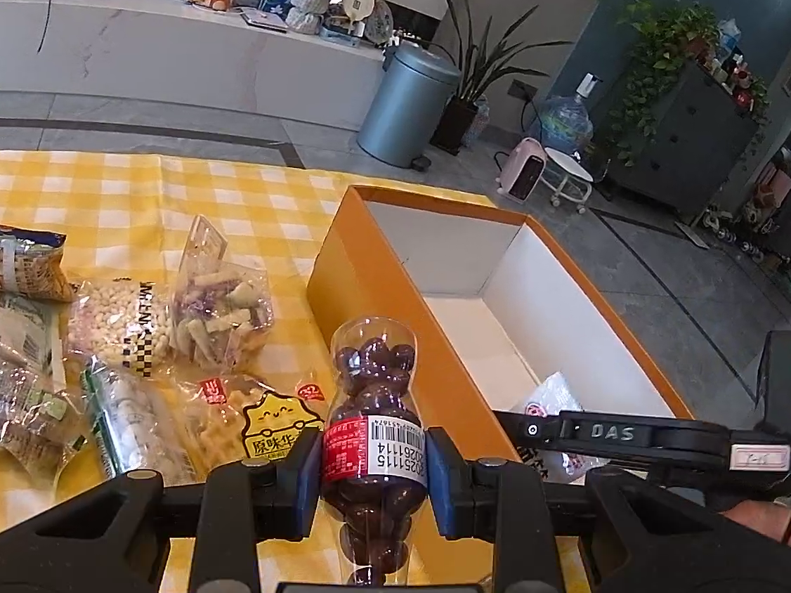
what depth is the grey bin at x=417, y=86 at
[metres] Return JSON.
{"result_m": 1.611}
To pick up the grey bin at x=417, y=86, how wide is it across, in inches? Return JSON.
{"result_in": 9.1}
